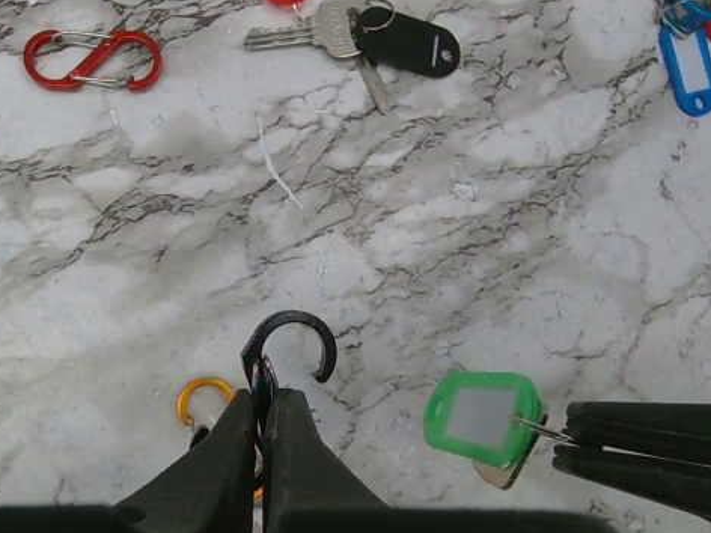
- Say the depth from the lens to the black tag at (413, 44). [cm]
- 24.7 centimetres.
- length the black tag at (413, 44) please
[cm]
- 4.9 centimetres.
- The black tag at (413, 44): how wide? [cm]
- 2.2 centimetres.
